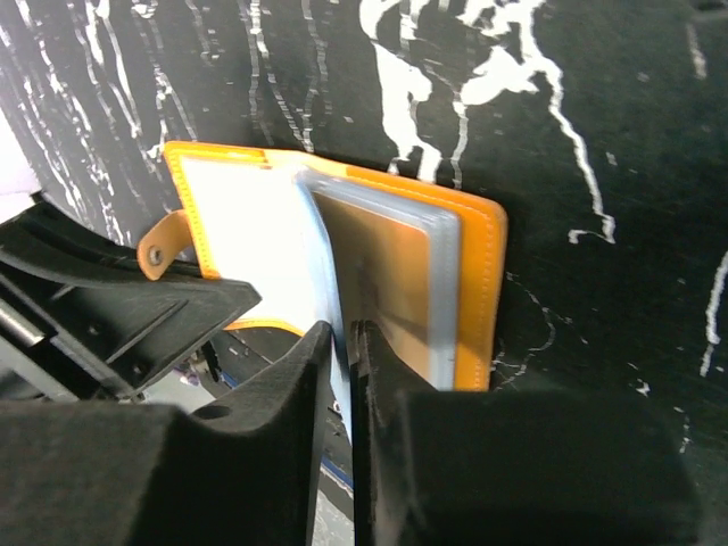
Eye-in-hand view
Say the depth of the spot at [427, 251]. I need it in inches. 5.2 inches
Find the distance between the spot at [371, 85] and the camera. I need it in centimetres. 13.3 centimetres
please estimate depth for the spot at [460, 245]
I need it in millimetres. 129 millimetres
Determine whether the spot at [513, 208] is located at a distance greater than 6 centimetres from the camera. Yes
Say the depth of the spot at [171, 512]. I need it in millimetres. 30 millimetres
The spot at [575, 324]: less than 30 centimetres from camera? Yes
